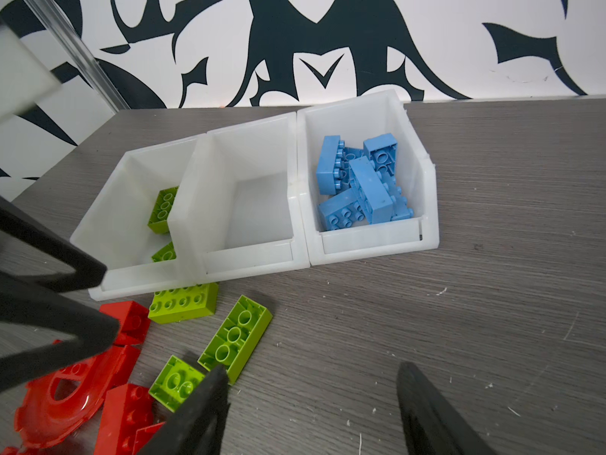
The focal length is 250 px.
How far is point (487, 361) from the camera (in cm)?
19.9
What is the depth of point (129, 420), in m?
0.199
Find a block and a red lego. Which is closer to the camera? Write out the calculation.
Block: at (233, 343), depth ≈ 22.5 cm
Red lego: at (127, 414), depth ≈ 20.1 cm
Comparison: 20.1 < 22.5
Answer: red lego
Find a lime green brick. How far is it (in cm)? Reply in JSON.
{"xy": [177, 380], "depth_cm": 22.8}
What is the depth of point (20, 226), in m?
0.142
